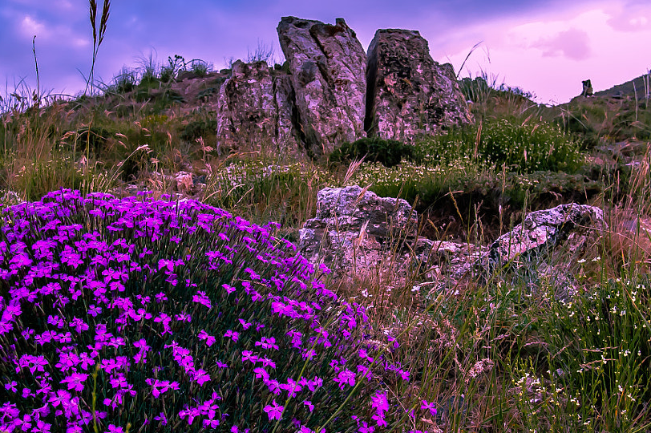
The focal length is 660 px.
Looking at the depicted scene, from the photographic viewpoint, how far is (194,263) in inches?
122

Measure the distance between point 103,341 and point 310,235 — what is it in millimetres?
2853

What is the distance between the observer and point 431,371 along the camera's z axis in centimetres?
335

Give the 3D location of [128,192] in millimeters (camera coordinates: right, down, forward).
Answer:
(-1916, -239, 6438)

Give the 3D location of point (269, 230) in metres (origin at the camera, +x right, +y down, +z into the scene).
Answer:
(-0.35, 0.09, 4.16)

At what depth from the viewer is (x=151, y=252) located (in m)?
2.96

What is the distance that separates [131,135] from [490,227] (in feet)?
21.6

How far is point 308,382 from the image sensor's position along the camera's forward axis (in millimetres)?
2257

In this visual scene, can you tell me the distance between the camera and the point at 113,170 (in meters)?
7.42

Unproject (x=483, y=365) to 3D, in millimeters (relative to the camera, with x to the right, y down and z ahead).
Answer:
(853, 804, 3565)

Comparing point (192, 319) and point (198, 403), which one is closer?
point (198, 403)

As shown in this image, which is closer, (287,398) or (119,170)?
(287,398)

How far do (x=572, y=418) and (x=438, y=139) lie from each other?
7.28 m

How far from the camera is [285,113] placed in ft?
36.7

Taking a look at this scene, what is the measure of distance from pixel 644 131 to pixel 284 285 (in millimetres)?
9911

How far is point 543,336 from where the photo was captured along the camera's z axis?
3.47m

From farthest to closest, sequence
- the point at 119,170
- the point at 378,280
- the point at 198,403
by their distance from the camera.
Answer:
1. the point at 119,170
2. the point at 378,280
3. the point at 198,403

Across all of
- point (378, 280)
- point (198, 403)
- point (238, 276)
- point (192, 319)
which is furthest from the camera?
point (378, 280)

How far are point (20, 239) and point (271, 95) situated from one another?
8.49m

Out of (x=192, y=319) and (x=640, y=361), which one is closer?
(x=192, y=319)

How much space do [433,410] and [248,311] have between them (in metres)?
0.90

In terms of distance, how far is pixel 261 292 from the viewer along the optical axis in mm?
2963

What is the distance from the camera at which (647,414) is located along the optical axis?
2.93 meters
